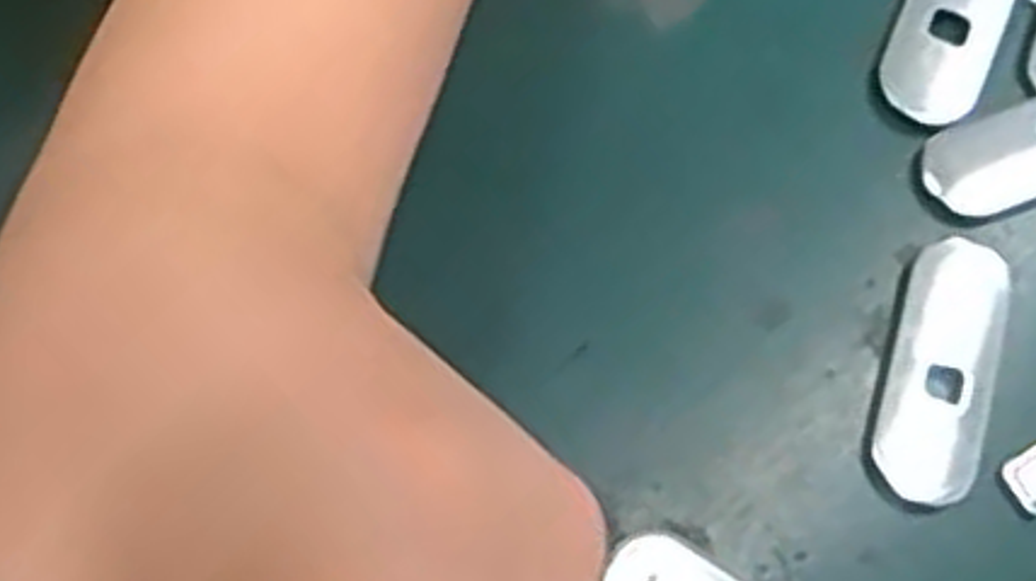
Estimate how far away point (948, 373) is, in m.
0.256
